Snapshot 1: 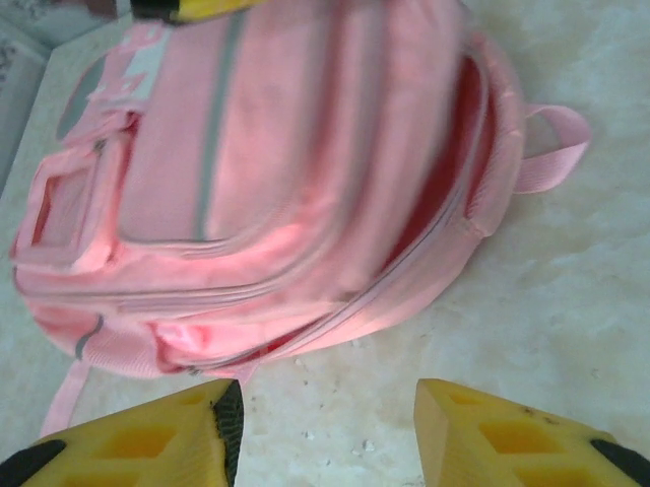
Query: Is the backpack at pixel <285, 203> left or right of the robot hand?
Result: Left
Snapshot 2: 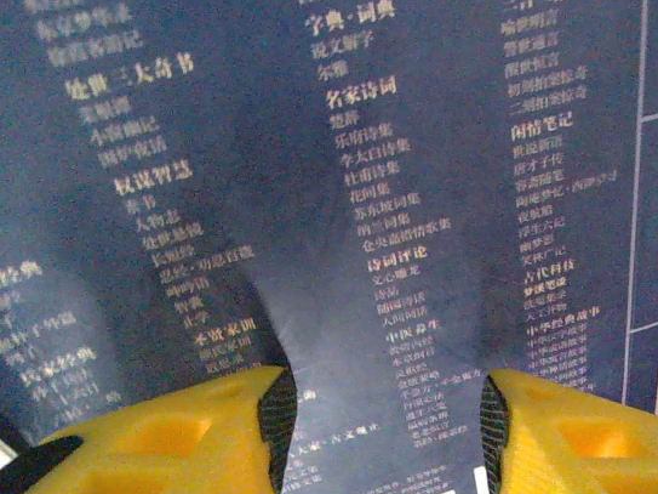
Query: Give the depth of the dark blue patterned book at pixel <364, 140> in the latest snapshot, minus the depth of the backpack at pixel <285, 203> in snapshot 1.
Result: -0.15m
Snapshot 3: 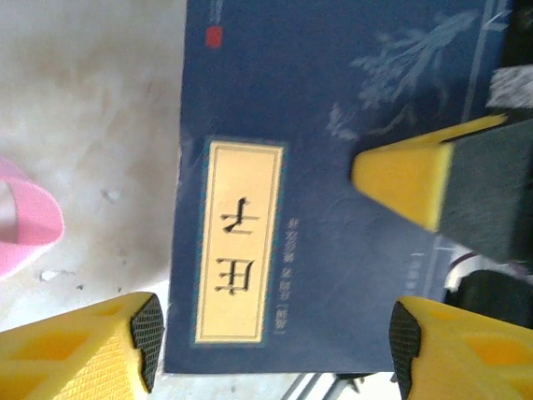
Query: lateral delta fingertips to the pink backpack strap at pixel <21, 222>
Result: 0.12m to the left
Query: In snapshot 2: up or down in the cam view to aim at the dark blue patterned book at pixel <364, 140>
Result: Up
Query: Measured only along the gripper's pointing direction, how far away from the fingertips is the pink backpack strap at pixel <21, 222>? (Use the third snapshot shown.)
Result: About 0.07m
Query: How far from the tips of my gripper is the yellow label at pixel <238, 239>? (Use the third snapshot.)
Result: About 0.07m
